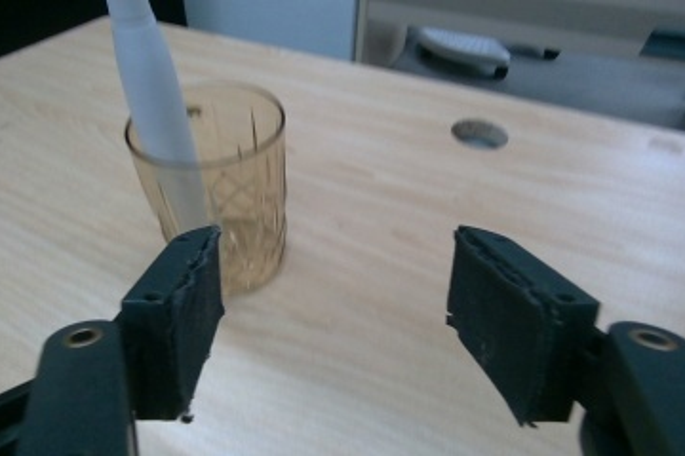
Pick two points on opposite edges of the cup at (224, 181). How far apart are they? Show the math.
Actual span: about 12.0 cm
Edge pixels: (190, 87), (262, 283)
Span in pixels = sqrt((262 - 190)^2 + (283 - 87)^2) = 209 px
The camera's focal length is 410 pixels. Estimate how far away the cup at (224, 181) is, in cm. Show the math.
Distance = focal length * actual span / span in pixels = 410 * 12.0 / 209 = 23.5 cm
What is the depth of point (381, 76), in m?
0.453
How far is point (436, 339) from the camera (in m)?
0.227
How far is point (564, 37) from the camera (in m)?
1.147
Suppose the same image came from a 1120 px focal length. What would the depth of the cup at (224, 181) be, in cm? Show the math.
Distance = focal length * actual span / span in pixels = 1120 * 12.0 / 209 = 64.3 cm
